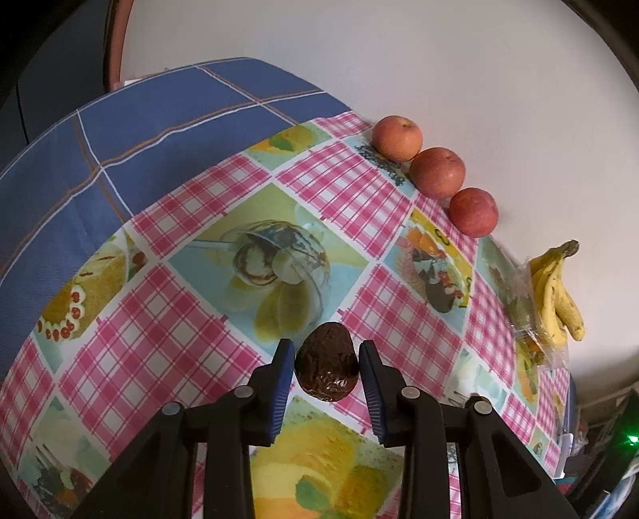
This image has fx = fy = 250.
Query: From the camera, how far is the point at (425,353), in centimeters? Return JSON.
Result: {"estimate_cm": 19.9}
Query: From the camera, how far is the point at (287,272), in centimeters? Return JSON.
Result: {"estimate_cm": 17.9}
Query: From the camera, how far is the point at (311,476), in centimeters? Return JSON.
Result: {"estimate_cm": 12.4}
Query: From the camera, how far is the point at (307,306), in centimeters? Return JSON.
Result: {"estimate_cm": 17.4}
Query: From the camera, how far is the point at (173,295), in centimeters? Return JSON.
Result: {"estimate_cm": 13.8}
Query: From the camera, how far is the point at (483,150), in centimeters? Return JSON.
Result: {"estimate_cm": 28.9}
